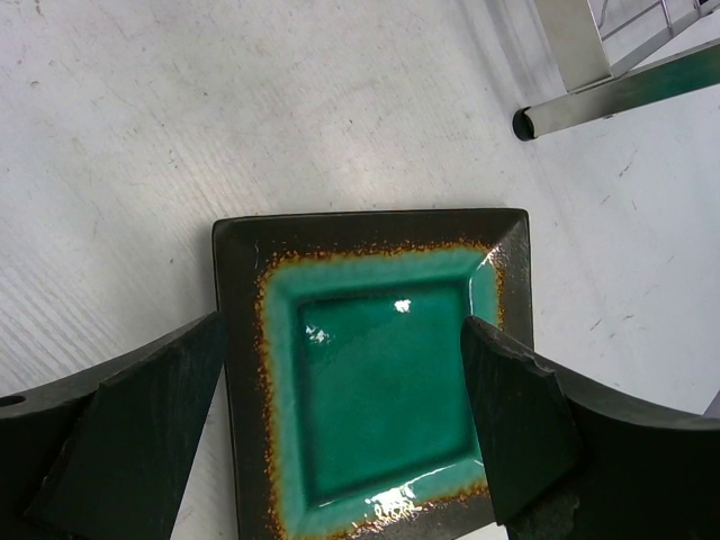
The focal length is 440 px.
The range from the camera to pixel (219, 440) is 23.5 cm.
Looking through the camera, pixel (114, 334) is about 21.0 cm away.
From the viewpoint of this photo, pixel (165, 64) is 21.4 cm away.
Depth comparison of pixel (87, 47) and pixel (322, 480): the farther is pixel (322, 480).
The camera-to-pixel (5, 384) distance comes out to 19.2 cm.
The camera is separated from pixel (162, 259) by 21.8 cm.
